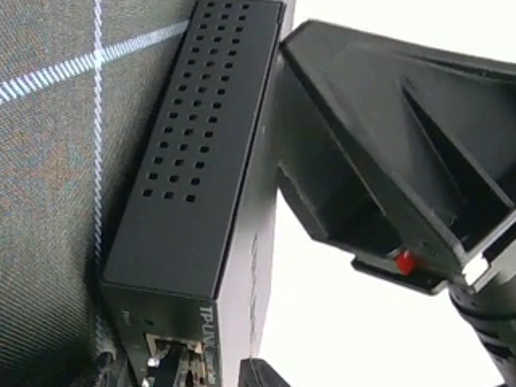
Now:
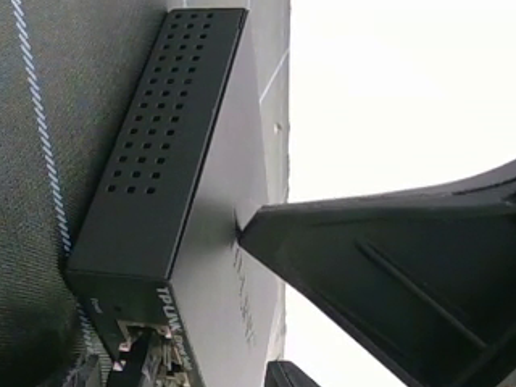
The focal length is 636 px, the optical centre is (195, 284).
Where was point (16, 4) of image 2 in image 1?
[98, 80]
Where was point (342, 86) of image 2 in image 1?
hidden
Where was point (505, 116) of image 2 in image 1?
hidden
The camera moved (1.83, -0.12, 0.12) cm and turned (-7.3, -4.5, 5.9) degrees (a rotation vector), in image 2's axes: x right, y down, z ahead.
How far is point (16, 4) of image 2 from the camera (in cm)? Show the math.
Same point in image 1: (98, 80)
Lens distortion: small
Corrected for the turn = (98, 80) rotated by (7.3, 4.5, -5.9) degrees = (120, -2)
Disparity in x = 120 - 16 = 104 px
Pixels from centre = 120 - 195 = -75 px
Depth = (focal length * move right - pixels from centre * move ahead) / disparity = (636 * 1.83 - (-75) * 0.12) / 104 = (1163.88 - (-9)) / 104 = 1172.88 / 104 = 11.3 cm
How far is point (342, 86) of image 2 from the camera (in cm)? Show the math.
Same point in image 1: hidden, so can't triangulate
Depth by eye: about 51.5 cm
